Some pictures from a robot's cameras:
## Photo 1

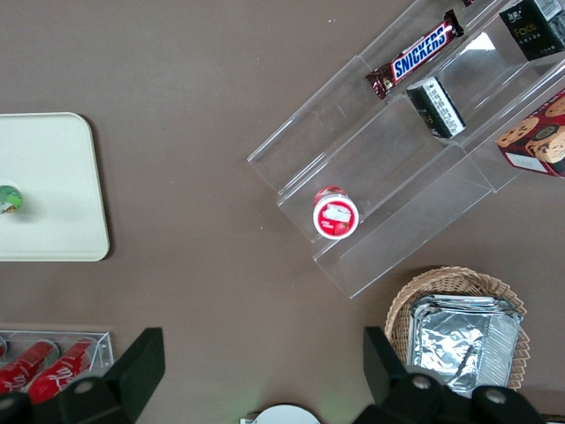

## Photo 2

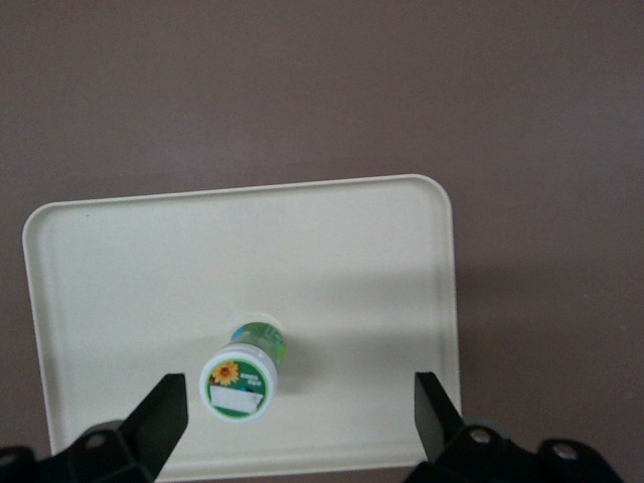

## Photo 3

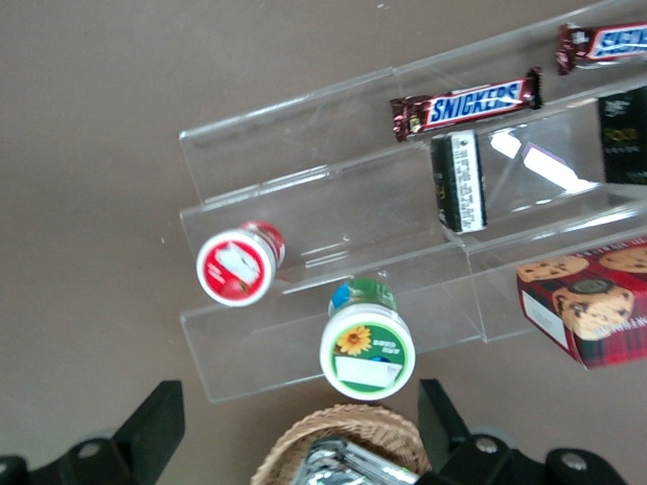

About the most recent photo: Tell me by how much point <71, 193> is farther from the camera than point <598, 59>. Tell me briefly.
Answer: The gap is 0.10 meters.
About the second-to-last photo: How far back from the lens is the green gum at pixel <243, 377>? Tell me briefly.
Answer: Estimated at 0.28 meters.
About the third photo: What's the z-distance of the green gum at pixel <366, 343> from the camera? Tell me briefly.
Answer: I'd say 0.23 meters.
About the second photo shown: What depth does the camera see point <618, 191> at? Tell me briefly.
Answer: About 0.35 meters from the camera.
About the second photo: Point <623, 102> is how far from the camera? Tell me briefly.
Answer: About 0.34 meters.
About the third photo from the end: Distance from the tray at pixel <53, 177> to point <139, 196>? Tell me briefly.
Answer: Close to 0.16 meters.
